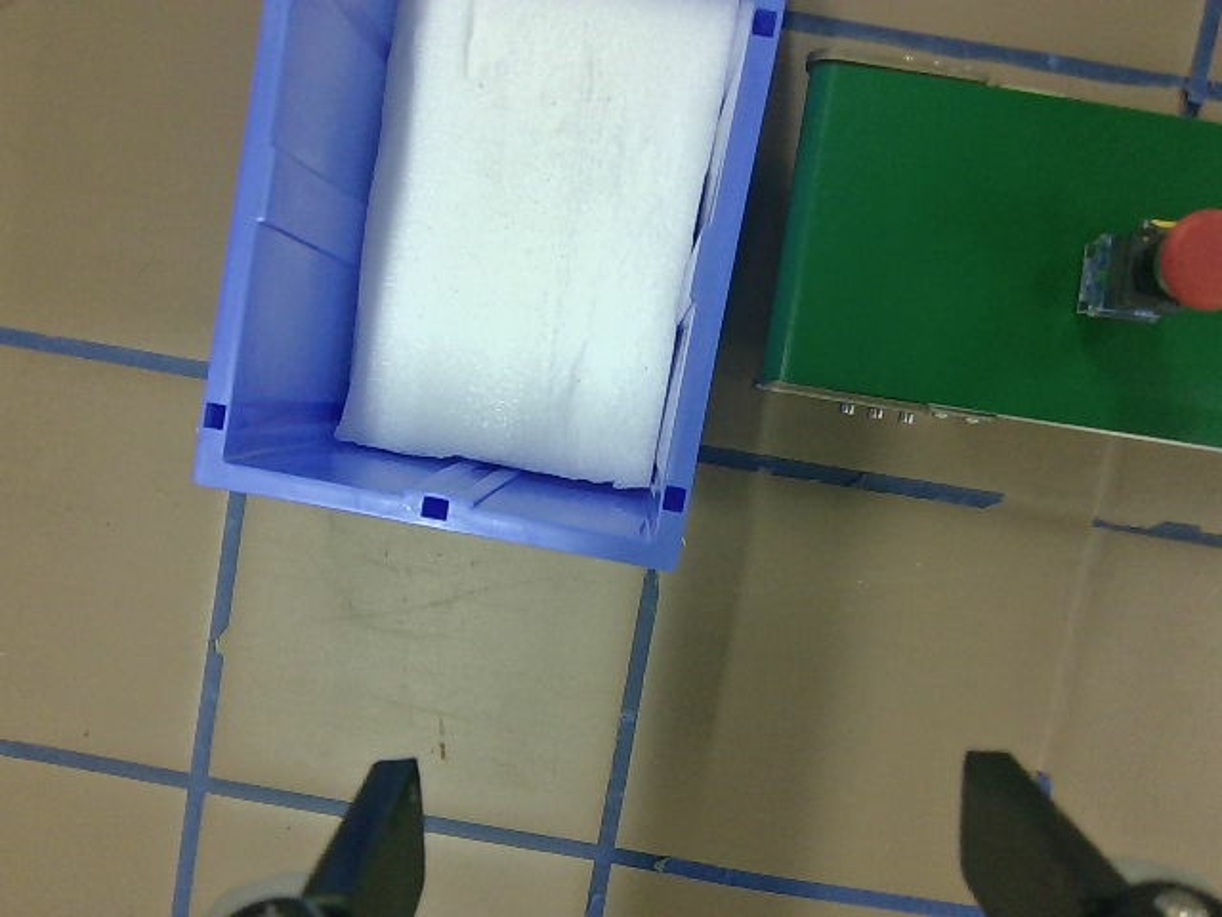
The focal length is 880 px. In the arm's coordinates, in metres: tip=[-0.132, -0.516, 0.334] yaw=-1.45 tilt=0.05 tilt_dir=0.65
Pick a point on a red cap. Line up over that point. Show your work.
Red cap: at (1190, 253)
Where the gripper would land: (659, 571)
Offset right in the picture: about 0.207 m
Offset up in the picture: about 0.125 m
Picture right, in the arm's axes = (cos(yaw), sin(yaw)) = (cos(-1.45), sin(-1.45)) = (0.121, -0.993)
Picture up, in the arm's axes = (-sin(yaw), cos(yaw)) = (0.993, 0.121)
Move = offset right * picture right + offset up * picture up = 0.207 * (0.121, -0.993) + 0.125 * (0.993, 0.121) = (0.149, -0.190) m
New position = tip + move = (-0.132, -0.516) + (0.149, -0.190) = (0.017, -0.706) m
Length of the move = sqrt(0.149^2 + (-0.190)^2) = 0.241 m
Already lined up (within 0.02 m)? 0.241 >= 0.02, so no
